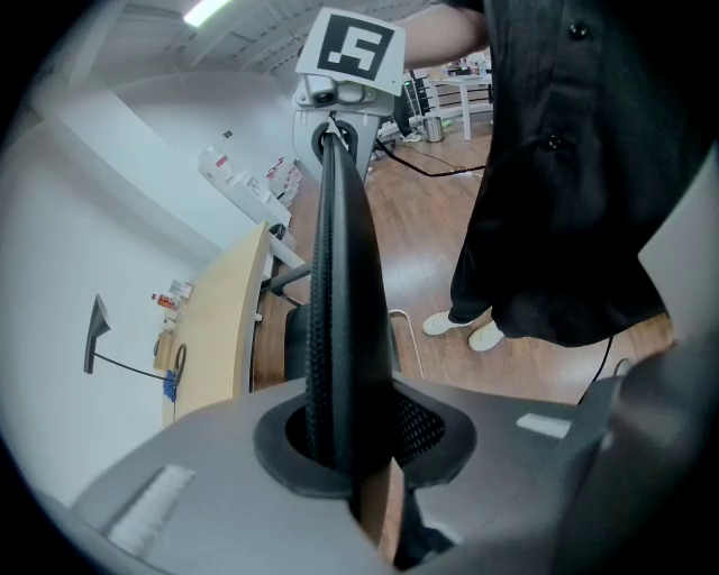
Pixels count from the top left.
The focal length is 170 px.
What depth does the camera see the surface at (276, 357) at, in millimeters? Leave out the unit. 1321
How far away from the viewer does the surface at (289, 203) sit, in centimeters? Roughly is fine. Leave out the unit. 246
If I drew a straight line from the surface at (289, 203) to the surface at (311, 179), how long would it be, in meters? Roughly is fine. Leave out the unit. 0.65
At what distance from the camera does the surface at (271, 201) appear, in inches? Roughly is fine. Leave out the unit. 73
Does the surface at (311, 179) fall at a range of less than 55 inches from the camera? no
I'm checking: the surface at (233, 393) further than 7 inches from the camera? yes
